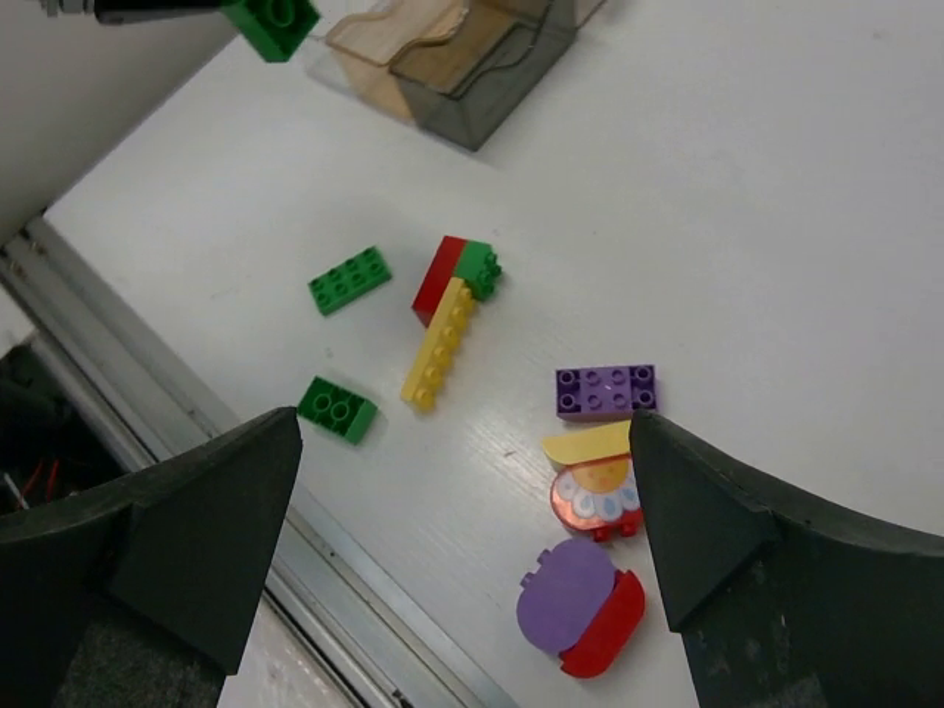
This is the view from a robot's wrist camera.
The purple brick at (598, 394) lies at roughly 14.5 inches from the camera.
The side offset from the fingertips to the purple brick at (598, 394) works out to 3.0 inches to the right.
